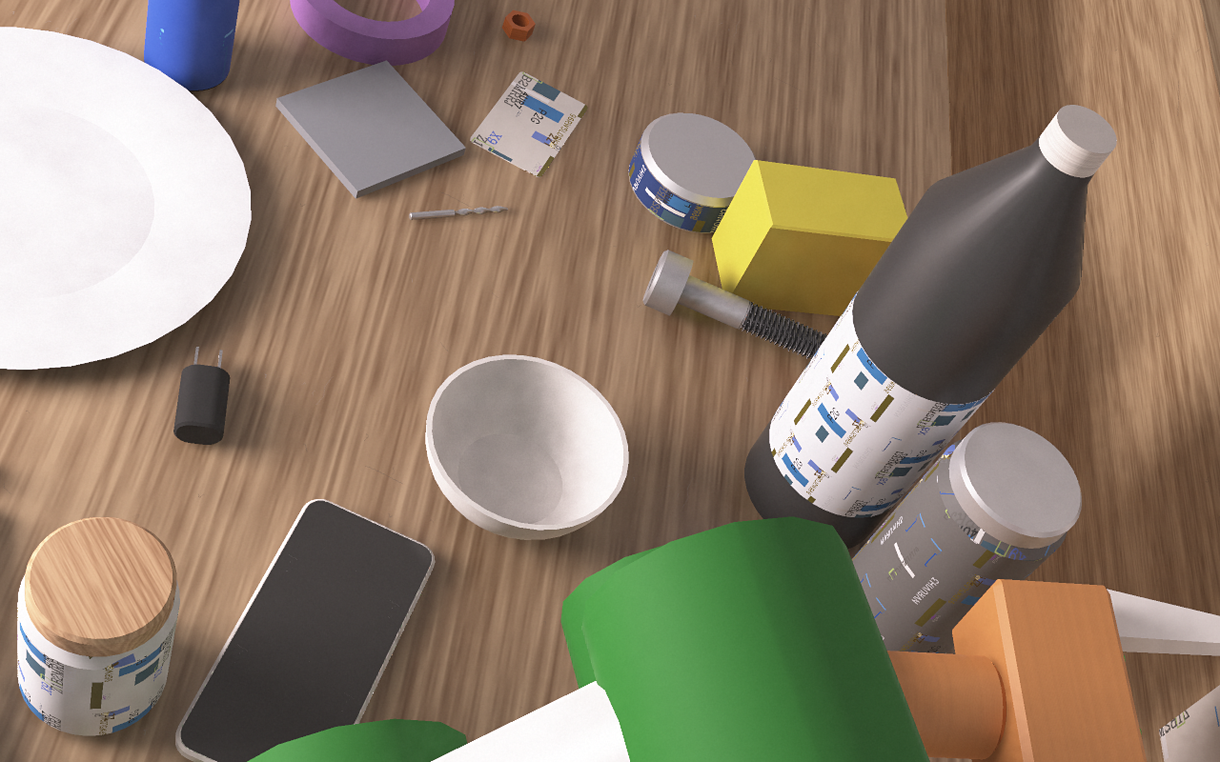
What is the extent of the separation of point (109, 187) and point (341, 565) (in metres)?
0.280

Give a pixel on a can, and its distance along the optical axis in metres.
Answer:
(689, 170), 1.002 metres

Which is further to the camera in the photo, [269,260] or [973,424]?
[973,424]

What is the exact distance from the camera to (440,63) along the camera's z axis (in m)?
1.042

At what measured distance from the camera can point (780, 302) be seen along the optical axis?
99.2cm

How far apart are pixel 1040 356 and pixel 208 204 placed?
0.702m

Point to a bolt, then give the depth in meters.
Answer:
[724, 306], 0.951 meters

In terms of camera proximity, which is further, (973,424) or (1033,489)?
(973,424)

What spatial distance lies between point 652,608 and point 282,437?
414 millimetres

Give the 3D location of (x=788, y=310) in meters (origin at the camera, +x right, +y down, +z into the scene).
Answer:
(0.118, -0.046, 1.001)

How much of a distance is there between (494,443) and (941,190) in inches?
11.42

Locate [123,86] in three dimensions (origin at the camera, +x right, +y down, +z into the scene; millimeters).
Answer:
(-298, -180, 927)

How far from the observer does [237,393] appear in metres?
0.837

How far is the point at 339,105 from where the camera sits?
0.979 metres

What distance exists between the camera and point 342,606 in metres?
0.771

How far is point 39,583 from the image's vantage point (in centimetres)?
63.7

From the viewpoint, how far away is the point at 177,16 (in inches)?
35.60

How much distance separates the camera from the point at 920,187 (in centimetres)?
112.0

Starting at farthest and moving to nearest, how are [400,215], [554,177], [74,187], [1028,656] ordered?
[554,177]
[400,215]
[74,187]
[1028,656]
